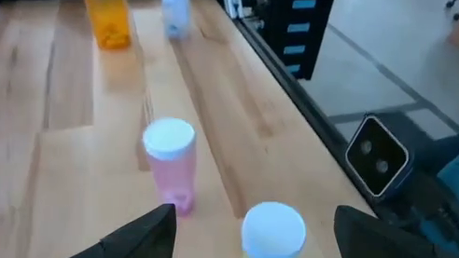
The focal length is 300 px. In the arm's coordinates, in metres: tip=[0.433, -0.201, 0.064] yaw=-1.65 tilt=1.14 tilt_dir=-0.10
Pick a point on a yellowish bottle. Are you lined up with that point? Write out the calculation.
Yellowish bottle: pixel (270, 253)
Where the gripper would land if lowered straight down: (257, 244)
Gap right in the picture ≈ 0.004 m
Gap up in the picture ≈ -0.004 m
Picture right, in the arm's axes = (cos(yaw), sin(yaw)) = (cos(-1.65), sin(-1.65)) = (-0.079, -0.997)
Picture up, in the arm's axes = (-sin(yaw), cos(yaw)) = (0.997, -0.079)
Move = gap right * picture right + gap up * picture up = 0.004 * (-0.079, -0.997) + (-0.004) * (0.997, -0.079) = (-0.004, -0.004) m
Target = tip + move = (0.433, -0.201) + (-0.004, -0.004) = (0.429, -0.205) m
Length of the move = sqrt((-0.004)^2 + (-0.004)^2) = 0.006 m
Lined up (within 0.02 m)? 0.006 < 0.02, so yes
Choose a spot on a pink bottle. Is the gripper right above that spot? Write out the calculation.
Pink bottle: pixel (169, 165)
Where the gripper would land if lowered straight down: (257, 244)
Gap right in the picture ≈ -0.044 m
Gap up in the picture ≈ 0.050 m
Picture right, in the arm's axes = (cos(yaw), sin(yaw)) = (cos(-1.65), sin(-1.65)) = (-0.079, -0.997)
Picture up, in the arm's axes = (-sin(yaw), cos(yaw)) = (0.997, -0.079)
Move = gap right * picture right + gap up * picture up = -0.044 * (-0.079, -0.997) + 0.050 * (0.997, -0.079) = (0.053, 0.040) m
Target = tip + move = (0.433, -0.201) + (0.053, 0.040) = (0.486, -0.161) m
Length of the move = sqrt(0.053^2 + 0.040^2) = 0.066 m
Lined up (within 0.02 m)? 0.066 >= 0.02, so no
